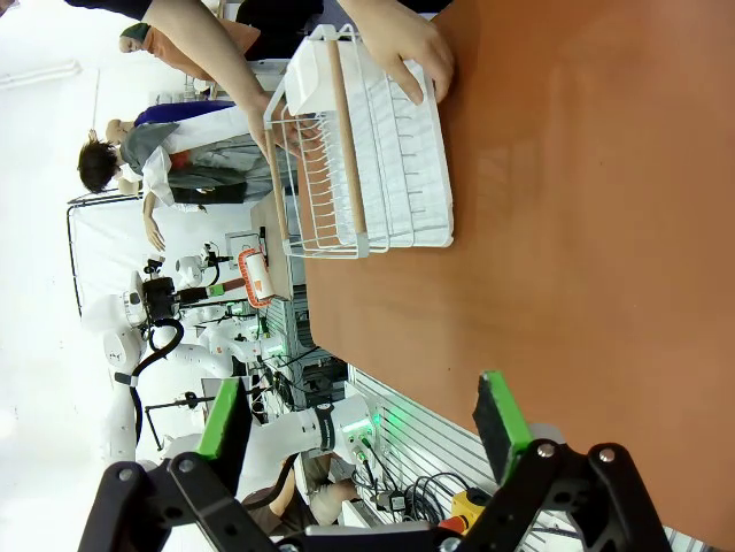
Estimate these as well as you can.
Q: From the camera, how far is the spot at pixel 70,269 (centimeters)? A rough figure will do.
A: 287 centimeters
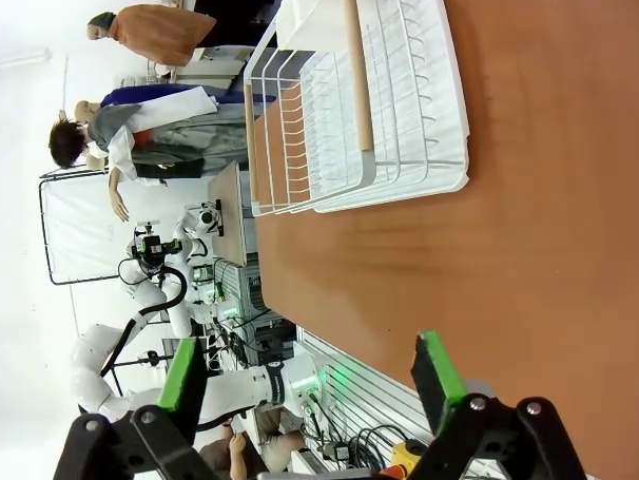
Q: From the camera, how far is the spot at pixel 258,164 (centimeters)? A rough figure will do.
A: 119 centimeters
